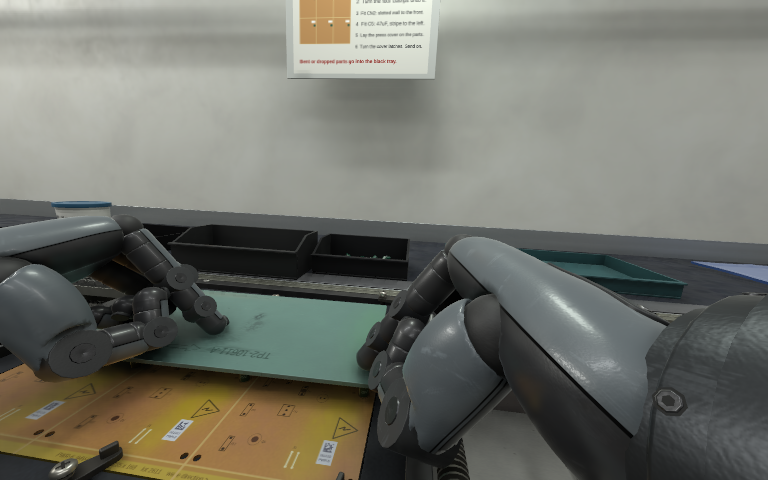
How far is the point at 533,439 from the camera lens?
0.291 m

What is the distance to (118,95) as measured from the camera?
771mm

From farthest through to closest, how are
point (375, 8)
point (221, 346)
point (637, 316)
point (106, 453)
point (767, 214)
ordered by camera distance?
point (767, 214), point (375, 8), point (221, 346), point (106, 453), point (637, 316)

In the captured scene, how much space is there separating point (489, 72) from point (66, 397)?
0.825 m

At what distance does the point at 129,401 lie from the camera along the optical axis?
0.510 ft

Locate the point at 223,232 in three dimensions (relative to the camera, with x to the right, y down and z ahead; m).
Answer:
(-0.250, -0.012, 0.424)

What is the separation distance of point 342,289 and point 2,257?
0.242 m

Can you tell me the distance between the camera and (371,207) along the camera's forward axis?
29.37 inches

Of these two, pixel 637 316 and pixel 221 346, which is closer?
pixel 637 316

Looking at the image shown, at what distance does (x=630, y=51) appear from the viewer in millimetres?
615

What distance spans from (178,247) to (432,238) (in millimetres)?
478

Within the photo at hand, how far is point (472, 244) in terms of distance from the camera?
0.376 ft

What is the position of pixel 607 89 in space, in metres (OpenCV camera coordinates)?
(0.519, -0.350, 0.633)

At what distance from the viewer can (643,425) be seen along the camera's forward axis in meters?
0.044

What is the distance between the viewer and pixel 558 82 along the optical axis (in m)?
0.642

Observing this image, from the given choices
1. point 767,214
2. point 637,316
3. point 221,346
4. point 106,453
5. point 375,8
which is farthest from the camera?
point 767,214

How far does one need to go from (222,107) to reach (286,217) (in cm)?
37.2

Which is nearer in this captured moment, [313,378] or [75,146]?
[313,378]

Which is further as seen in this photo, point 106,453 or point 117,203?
point 117,203

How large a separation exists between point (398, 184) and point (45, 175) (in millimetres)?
1094

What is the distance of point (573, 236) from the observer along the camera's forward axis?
60.5 centimetres

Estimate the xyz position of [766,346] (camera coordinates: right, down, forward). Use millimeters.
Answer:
(48, 13, 34)

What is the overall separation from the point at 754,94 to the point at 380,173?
0.850m
